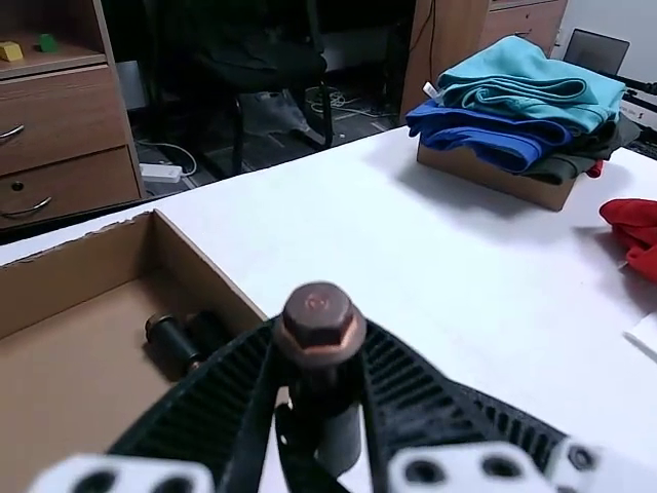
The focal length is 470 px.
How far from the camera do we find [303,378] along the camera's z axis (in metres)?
0.11

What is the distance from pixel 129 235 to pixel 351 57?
6.556 ft

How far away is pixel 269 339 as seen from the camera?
0.388ft

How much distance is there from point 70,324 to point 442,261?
0.26 meters

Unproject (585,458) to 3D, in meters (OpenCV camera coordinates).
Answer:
(0.058, 0.047, 0.102)

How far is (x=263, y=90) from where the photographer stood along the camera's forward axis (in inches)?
54.61

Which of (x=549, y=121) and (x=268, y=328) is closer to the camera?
(x=268, y=328)

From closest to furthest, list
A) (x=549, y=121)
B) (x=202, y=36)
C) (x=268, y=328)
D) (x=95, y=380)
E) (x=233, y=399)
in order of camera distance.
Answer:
(x=233, y=399), (x=268, y=328), (x=95, y=380), (x=549, y=121), (x=202, y=36)

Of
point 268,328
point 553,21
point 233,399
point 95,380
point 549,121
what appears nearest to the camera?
point 233,399

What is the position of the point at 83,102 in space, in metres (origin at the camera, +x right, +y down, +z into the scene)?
(-0.454, -0.265, 0.894)

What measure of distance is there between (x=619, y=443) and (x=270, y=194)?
302mm

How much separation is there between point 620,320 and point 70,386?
1.157ft

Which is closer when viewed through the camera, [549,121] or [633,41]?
[549,121]

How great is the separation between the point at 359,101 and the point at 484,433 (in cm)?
204.6

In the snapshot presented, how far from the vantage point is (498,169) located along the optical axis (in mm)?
422

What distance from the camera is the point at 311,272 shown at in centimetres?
34.1

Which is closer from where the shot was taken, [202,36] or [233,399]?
[233,399]

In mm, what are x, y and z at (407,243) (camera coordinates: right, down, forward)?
(68, 2, 371)

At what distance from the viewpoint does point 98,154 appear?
96.8 centimetres

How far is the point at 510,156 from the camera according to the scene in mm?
379

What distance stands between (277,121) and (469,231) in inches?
56.85

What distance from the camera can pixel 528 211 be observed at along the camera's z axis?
0.41 meters

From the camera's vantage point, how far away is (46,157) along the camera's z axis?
0.91 meters
